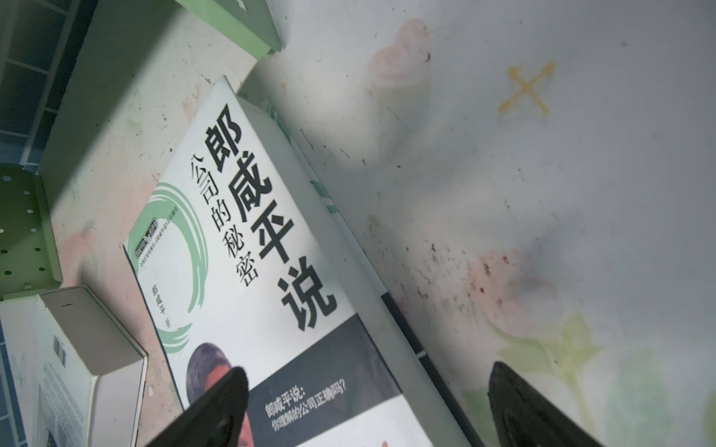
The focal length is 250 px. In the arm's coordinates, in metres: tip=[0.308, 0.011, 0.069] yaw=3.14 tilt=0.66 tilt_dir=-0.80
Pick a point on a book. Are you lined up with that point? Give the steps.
Book: at (262, 294)
Where the gripper would land if it went straight down: (387, 350)
Offset right in the image ≈ -0.072 m
Offset up in the image ≈ 0.018 m
Image right, in the arm's axes = (cos(yaw), sin(yaw)) = (cos(3.14), sin(3.14)) = (-1.000, 0.002)
Image up, in the arm's axes = (-sin(yaw), cos(yaw)) = (-0.002, -1.000)
Move = offset right · image right + offset up · image up = -0.072 · (-1.000, 0.002) + 0.018 · (-0.002, -1.000) = (0.072, -0.018) m
New position = tip + move = (0.308, 0.011) + (0.072, -0.018) = (0.380, -0.007) m
Length of the move = √(0.072² + (-0.018)²) = 0.074 m
Lined up (within 0.02 m)? 0.074 ≥ 0.02, so no
